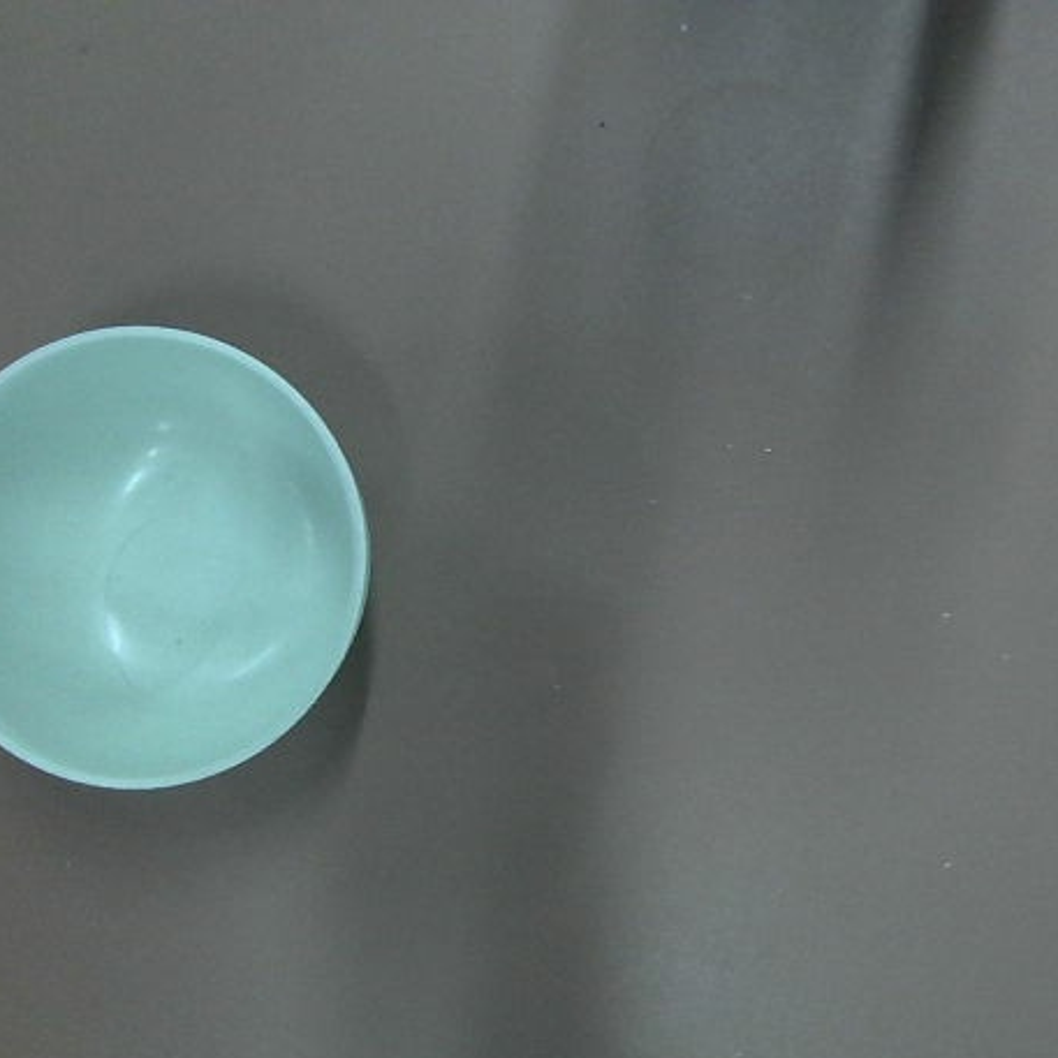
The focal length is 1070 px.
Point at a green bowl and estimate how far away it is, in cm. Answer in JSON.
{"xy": [142, 556], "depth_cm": 36.1}
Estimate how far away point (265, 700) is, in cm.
34.2
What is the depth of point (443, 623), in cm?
36.5
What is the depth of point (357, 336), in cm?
36.8
